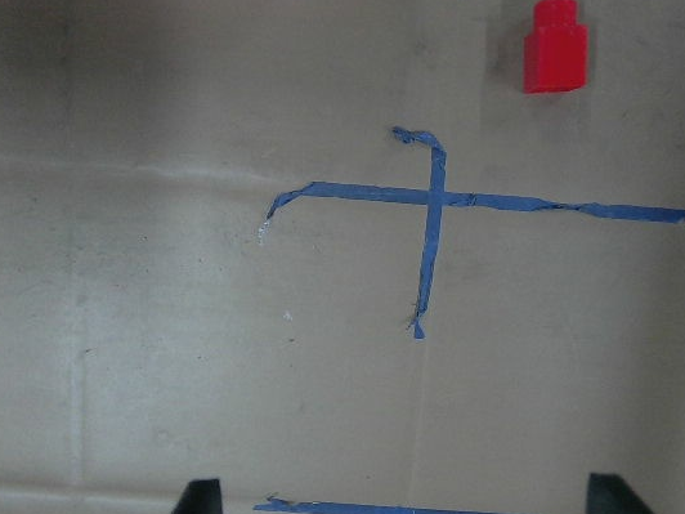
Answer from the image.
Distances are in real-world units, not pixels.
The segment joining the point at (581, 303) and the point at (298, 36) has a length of 27.4 centimetres.
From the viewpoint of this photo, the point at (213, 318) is 43.6 centimetres away.
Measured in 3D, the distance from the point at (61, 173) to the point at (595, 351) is 40.3 centimetres.
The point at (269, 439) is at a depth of 45.0 centimetres.
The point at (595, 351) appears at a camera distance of 43.7 centimetres.
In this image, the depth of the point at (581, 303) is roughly 43.1 centimetres.
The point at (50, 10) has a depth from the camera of 40.7 centimetres.
